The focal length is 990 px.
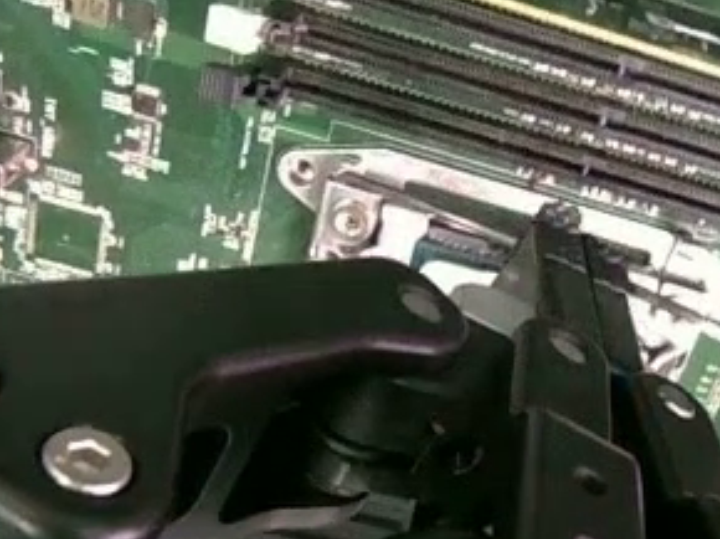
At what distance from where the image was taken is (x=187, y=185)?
0.688ft

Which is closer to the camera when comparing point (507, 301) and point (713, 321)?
point (507, 301)

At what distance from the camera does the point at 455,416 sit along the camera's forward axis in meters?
0.11

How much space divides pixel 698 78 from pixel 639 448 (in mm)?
95

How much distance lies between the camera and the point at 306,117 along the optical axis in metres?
0.20

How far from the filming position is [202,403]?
8.8 cm

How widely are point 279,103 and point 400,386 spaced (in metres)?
0.10

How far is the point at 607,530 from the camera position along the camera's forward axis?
0.268ft

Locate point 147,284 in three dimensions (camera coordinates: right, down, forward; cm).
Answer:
(-1.9, 0.2, 9.5)

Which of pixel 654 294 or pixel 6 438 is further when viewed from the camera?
pixel 654 294

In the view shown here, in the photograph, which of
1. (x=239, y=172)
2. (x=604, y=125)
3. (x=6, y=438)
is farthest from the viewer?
(x=239, y=172)

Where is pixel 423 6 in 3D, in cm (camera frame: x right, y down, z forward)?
(1.2, -4.7, 18.3)

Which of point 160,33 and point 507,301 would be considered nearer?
point 507,301

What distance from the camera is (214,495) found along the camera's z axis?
0.10m

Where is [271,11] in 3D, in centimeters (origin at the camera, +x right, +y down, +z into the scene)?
(-1.5, -4.5, 17.9)

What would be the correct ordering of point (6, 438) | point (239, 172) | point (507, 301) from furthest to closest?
point (239, 172) > point (507, 301) > point (6, 438)

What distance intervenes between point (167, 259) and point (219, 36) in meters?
0.06

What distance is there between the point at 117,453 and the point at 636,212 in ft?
0.47

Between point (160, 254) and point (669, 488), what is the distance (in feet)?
0.46

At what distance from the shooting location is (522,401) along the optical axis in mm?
101

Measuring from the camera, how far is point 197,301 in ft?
0.32

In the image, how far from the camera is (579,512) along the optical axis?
0.270ft

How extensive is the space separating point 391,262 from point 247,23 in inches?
2.90
